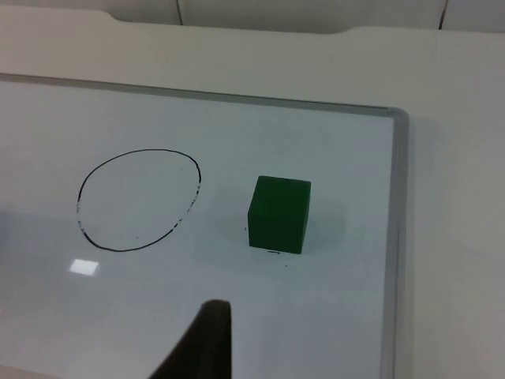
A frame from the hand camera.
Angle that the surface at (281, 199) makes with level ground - 1 deg
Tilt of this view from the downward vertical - 43 deg
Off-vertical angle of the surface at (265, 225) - 2 deg
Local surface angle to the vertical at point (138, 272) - 90 deg
